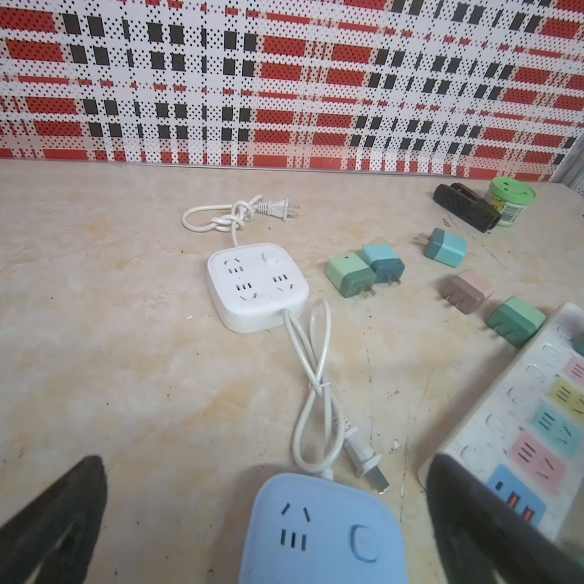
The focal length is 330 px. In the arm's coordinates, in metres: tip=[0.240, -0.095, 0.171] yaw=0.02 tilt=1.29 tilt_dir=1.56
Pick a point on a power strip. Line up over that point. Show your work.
Power strip: at (526, 439)
Going straight down, the gripper lands at: (233, 582)
Error right in the picture ~ 0.228 m
Error up in the picture ~ 0.079 m
Picture right, in the arm's axes = (cos(yaw), sin(yaw)) = (cos(0.02), sin(0.02)) = (1.000, 0.020)
Picture up, in the arm's axes = (-sin(yaw), cos(yaw)) = (-0.020, 1.000)
Move = error right * picture right + error up * picture up = 0.228 * (1.000, 0.020) + 0.079 * (-0.020, 1.000) = (0.226, 0.084) m
Target = tip + move = (0.240, -0.095) + (0.226, 0.084) = (0.466, -0.011) m
Distance to move = sqrt(0.226**2 + 0.084**2) = 0.241 m
Lined up already (within 0.02 m)? 0.241 >= 0.02, so no
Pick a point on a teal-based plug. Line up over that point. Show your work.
Teal-based plug: at (380, 256)
Going straight down, the gripper lands at: (233, 582)
Error right in the picture ~ 0.163 m
Error up in the picture ~ 0.290 m
Picture right, in the arm's axes = (cos(yaw), sin(yaw)) = (cos(0.02), sin(0.02)) = (1.000, 0.020)
Picture up, in the arm's axes = (-sin(yaw), cos(yaw)) = (-0.020, 1.000)
Move = error right * picture right + error up * picture up = 0.163 * (1.000, 0.020) + 0.290 * (-0.020, 1.000) = (0.157, 0.293) m
Target = tip + move = (0.240, -0.095) + (0.157, 0.293) = (0.397, 0.198) m
Distance to move = sqrt(0.157**2 + 0.293**2) = 0.332 m
Lined up already (within 0.02 m)? 0.332 >= 0.02, so no
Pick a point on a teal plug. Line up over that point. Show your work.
Teal plug: at (445, 250)
Going straight down, the gripper lands at: (233, 582)
Error right in the picture ~ 0.267 m
Error up in the picture ~ 0.325 m
Picture right, in the arm's axes = (cos(yaw), sin(yaw)) = (cos(0.02), sin(0.02)) = (1.000, 0.020)
Picture up, in the arm's axes = (-sin(yaw), cos(yaw)) = (-0.020, 1.000)
Move = error right * picture right + error up * picture up = 0.267 * (1.000, 0.020) + 0.325 * (-0.020, 1.000) = (0.261, 0.330) m
Target = tip + move = (0.240, -0.095) + (0.261, 0.330) = (0.501, 0.235) m
Distance to move = sqrt(0.261**2 + 0.330**2) = 0.421 m
Lined up already (within 0.02 m)? 0.421 >= 0.02, so no
